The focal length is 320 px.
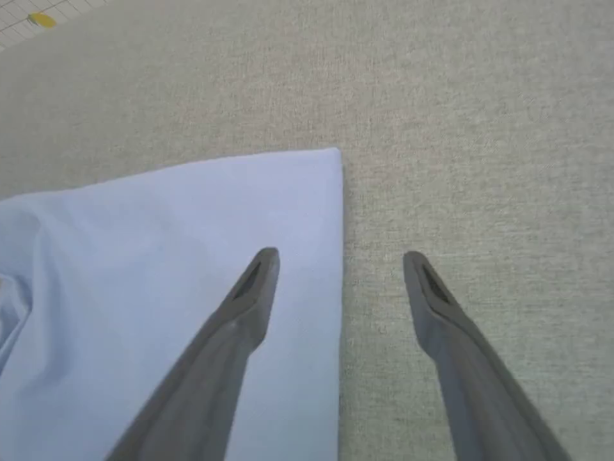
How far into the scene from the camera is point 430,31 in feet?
0.598

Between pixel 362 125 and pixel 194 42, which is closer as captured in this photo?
pixel 362 125

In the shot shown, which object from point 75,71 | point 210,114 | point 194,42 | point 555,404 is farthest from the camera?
point 75,71

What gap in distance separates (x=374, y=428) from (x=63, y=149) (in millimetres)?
303

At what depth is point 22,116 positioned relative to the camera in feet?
1.033

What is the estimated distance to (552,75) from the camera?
0.494 ft

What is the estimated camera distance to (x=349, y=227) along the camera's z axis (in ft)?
0.533

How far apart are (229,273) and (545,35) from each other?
21.4 cm

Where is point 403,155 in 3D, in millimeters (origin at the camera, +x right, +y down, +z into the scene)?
(51, -39, 162)

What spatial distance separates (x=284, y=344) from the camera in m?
0.159

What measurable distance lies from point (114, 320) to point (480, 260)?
0.637 feet

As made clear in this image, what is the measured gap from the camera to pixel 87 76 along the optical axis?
0.967 feet

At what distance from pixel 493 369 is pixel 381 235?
0.097m

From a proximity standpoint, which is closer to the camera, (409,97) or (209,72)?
(409,97)

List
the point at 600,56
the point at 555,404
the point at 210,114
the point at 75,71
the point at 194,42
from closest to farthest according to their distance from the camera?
the point at 555,404 < the point at 600,56 < the point at 210,114 < the point at 194,42 < the point at 75,71

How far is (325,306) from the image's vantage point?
0.157 metres

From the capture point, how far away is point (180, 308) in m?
0.177

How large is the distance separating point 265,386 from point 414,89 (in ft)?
0.575

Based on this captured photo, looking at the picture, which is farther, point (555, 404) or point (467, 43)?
point (467, 43)

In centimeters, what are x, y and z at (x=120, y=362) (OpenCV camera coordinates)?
(-9.9, 7.0, 17.5)

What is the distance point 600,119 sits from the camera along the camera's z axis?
137 mm

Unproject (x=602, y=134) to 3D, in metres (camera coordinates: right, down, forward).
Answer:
(0.138, -0.045, 0.135)

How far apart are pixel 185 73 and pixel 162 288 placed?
16.3cm
